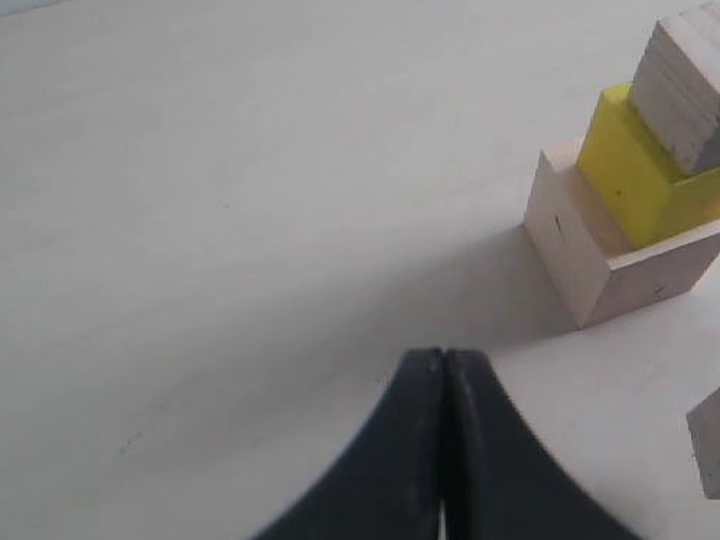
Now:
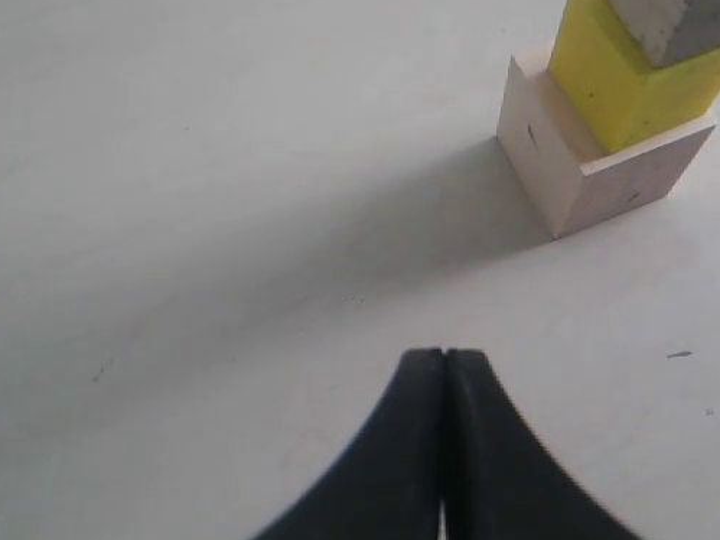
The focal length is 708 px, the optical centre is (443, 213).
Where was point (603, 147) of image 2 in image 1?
[630, 243]
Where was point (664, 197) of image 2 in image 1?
[688, 291]
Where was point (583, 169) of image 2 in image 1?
[610, 263]
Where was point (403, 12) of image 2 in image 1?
[436, 101]
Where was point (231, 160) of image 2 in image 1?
[266, 238]
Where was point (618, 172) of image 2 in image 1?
[644, 267]
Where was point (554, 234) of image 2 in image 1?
[579, 324]
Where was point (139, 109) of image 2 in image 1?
[181, 185]
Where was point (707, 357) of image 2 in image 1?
out of view
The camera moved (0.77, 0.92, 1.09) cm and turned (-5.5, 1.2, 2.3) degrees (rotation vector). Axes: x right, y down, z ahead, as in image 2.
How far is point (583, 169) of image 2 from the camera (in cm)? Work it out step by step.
Same point in image 1: (610, 263)
Lens distortion: small
Corrected for the turn = (610, 263) rotated by (5.5, -1.2, -2.3) degrees = (595, 188)
Disparity in y = 188 - 169 = 19 px
Pixels from centre = 188 - 213 = -25 px
Depth = (focal length · move down - pixels from centre · move ahead) / disparity = (708 · 0.92 - (-25) · 1.09) / 19 = (651.36 - (-27.25)) / 19 = 678.61 / 19 = 35.7 cm
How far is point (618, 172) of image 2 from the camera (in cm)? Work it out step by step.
Same point in image 1: (644, 267)
Lens distortion: small
Corrected for the turn = (644, 267) rotated by (5.5, -1.2, -2.3) degrees = (628, 191)
Disparity in y = 191 - 172 = 19 px
Pixels from centre = 191 - 213 = -22 px
Depth = (focal length · move down - pixels from centre · move ahead) / disparity = (708 · 0.92 - (-22) · 1.09) / 19 = (651.36 - (-23.98)) / 19 = 675.34 / 19 = 35.5 cm
